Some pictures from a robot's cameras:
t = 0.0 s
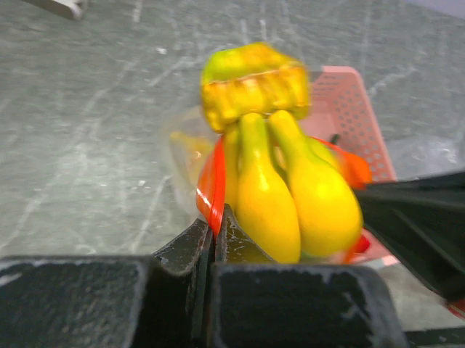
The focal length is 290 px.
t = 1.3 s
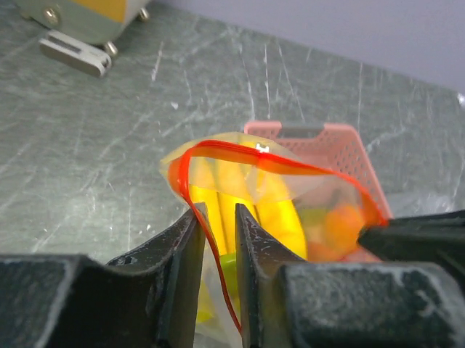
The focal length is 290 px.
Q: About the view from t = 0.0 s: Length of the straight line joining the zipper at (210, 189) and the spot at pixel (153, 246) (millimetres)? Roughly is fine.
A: 266
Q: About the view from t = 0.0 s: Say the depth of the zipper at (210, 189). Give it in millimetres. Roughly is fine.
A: 136
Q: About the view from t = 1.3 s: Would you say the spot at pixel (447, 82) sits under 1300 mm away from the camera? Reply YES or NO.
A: YES
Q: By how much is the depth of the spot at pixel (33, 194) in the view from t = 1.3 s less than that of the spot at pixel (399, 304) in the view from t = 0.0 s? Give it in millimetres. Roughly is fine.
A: 72
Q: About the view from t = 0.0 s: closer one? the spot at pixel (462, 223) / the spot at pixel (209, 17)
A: spot at pixel (462, 223)
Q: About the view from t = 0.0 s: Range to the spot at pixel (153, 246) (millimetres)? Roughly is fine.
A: 370
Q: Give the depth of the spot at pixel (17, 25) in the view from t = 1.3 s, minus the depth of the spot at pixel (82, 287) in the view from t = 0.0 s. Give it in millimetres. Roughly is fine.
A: 444
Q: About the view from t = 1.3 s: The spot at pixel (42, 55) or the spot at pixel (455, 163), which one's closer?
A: spot at pixel (42, 55)
